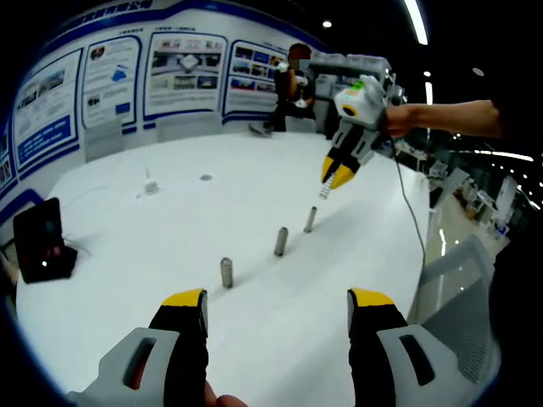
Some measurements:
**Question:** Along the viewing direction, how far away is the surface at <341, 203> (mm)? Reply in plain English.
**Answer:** Around 493 mm.

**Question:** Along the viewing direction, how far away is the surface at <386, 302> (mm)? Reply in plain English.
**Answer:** Around 77 mm.

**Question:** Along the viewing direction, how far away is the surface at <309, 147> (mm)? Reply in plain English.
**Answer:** Around 1044 mm.

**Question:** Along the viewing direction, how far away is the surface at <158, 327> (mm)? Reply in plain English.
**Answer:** Around 53 mm.

